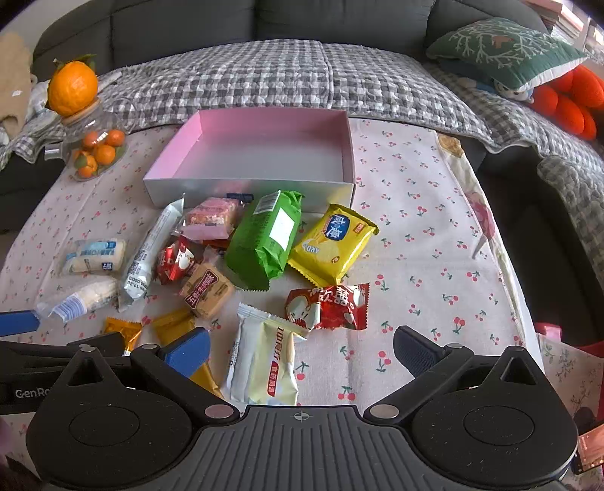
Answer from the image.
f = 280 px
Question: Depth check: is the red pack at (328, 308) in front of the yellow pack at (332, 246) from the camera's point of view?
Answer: Yes

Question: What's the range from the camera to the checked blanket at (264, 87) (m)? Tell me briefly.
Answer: The checked blanket at (264, 87) is at a depth of 0.426 m.

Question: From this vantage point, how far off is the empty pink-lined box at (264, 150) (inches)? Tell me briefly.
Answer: The empty pink-lined box at (264, 150) is at a depth of 15.5 in.

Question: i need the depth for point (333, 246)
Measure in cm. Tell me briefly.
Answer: The distance from the camera to point (333, 246) is 26.1 cm.

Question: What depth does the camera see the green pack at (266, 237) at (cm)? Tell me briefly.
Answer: The depth of the green pack at (266, 237) is 23.1 cm.

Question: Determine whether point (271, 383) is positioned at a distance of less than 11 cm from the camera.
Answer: No

